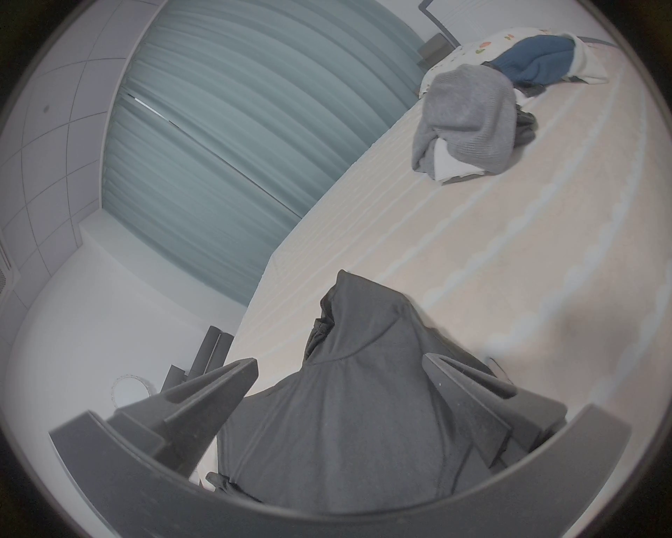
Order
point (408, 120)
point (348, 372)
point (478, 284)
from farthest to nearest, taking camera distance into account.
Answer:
1. point (408, 120)
2. point (348, 372)
3. point (478, 284)

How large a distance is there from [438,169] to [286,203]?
1404 millimetres

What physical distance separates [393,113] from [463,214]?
135.1 cm

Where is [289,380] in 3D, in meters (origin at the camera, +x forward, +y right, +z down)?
(0.274, -0.078, 0.187)

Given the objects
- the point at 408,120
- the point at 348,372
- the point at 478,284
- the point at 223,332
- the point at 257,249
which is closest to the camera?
the point at 478,284

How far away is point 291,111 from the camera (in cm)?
102.0

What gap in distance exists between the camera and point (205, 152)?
1.155 meters

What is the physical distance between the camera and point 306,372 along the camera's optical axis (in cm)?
25.4

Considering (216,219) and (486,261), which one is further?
(216,219)

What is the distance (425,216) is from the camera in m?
0.255

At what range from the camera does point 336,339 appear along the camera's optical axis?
0.249 m

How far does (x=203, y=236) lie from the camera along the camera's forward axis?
1699 mm

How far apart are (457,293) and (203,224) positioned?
2.140m

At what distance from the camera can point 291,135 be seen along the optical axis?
1.128m

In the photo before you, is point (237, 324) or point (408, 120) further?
point (237, 324)

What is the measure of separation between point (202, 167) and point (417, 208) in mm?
1805

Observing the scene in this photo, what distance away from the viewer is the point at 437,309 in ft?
0.545

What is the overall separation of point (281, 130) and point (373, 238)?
131.6 centimetres

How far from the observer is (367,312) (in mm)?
230

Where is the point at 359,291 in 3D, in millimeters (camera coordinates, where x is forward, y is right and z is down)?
(262, 34, 32)

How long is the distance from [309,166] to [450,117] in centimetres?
127.2

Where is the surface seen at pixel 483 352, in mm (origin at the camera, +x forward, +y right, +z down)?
(110, 116, 65)

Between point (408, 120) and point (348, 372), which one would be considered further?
point (408, 120)
